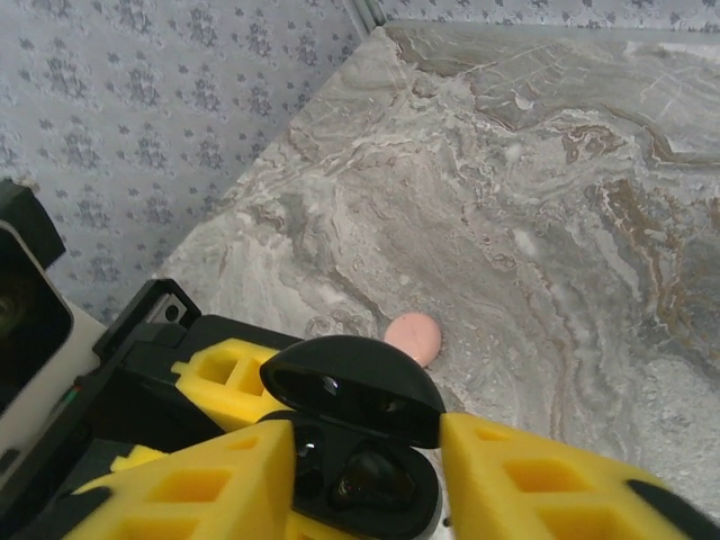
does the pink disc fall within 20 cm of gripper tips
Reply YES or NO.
NO.

